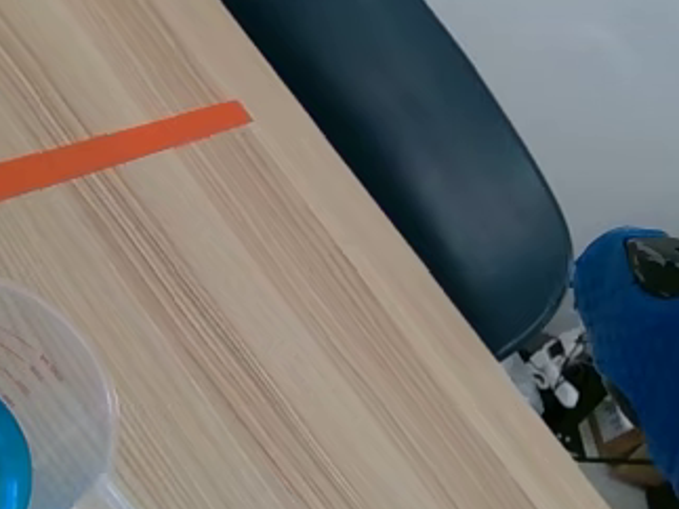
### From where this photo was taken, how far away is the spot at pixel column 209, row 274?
47.1 cm.

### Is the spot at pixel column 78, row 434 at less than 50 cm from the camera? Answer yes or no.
Yes.

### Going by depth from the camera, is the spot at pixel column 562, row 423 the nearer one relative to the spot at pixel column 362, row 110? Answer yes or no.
No.

